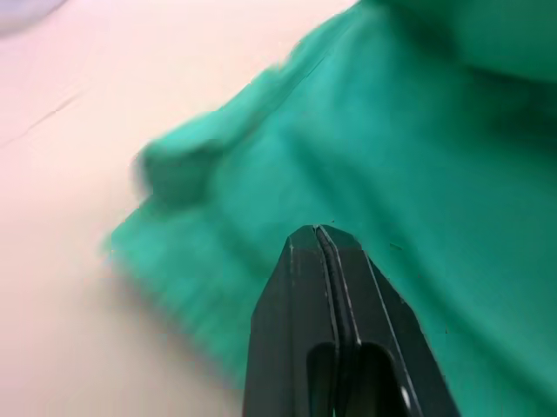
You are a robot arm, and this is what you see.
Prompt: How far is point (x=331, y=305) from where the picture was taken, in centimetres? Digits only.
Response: 6.2

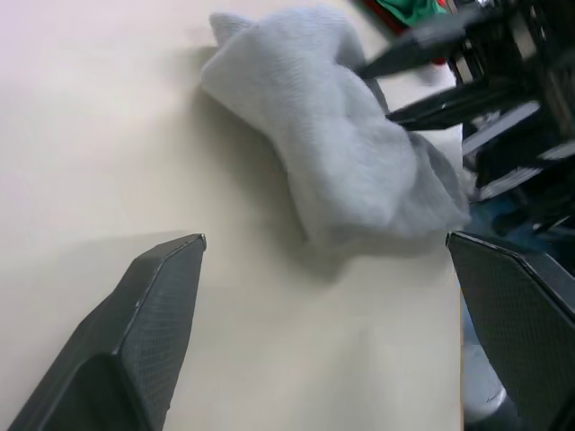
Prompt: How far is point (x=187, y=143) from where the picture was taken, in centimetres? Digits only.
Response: 12.5

